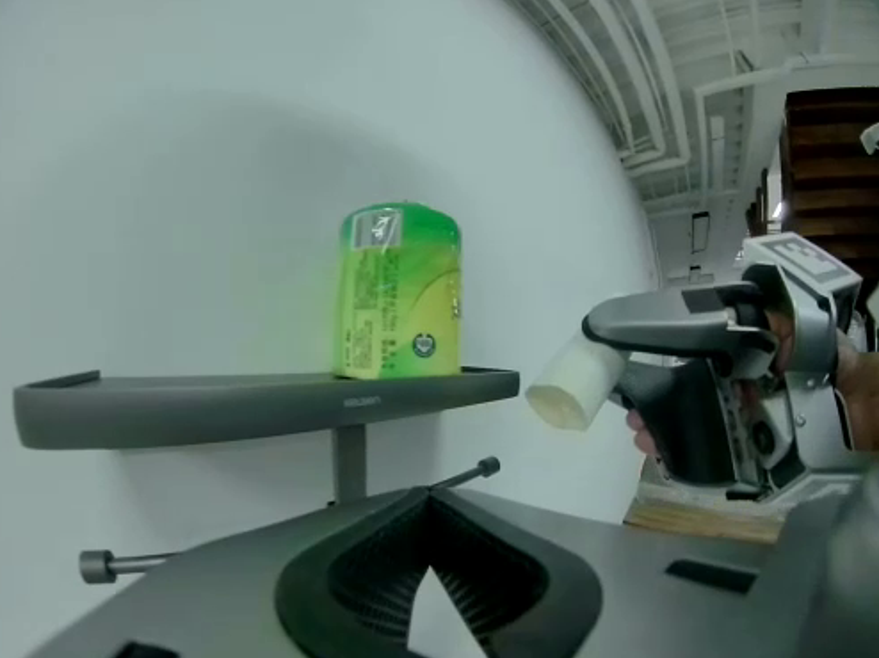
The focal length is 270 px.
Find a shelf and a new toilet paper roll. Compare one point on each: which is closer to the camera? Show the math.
Shelf: at (214, 399), depth: about 8.4 cm
New toilet paper roll: at (399, 296), depth: about 14.3 cm
Depths: 8.4 < 14.3
Answer: shelf
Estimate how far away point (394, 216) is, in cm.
13.9
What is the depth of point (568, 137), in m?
0.540
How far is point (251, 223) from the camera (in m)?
0.160
